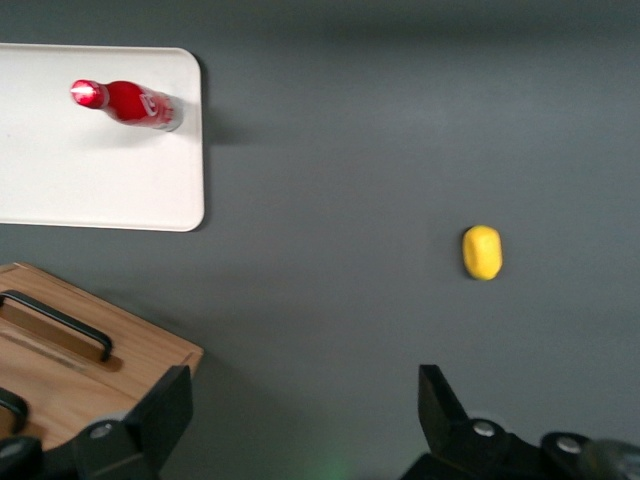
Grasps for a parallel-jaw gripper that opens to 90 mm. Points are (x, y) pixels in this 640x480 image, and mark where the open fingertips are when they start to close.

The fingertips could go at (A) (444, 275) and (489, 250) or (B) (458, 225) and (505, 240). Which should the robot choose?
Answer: B

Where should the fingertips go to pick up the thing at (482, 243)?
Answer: [[458, 254], [502, 247]]

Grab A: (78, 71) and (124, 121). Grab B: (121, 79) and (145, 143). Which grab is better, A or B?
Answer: A

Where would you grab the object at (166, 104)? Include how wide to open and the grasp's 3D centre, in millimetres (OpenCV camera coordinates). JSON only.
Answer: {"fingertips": [[107, 122], [114, 77]], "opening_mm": 49, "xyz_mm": [-236, -155, 421]}

